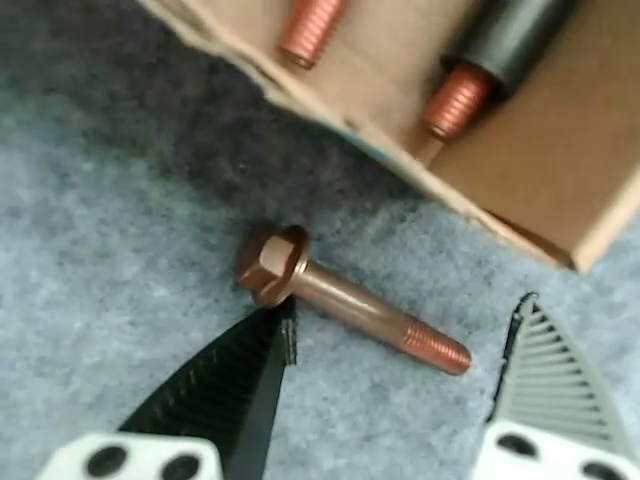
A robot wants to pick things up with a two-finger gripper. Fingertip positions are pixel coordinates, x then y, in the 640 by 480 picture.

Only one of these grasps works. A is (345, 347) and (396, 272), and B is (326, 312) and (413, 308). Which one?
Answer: A

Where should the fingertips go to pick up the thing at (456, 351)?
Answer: [[338, 343], [388, 269]]

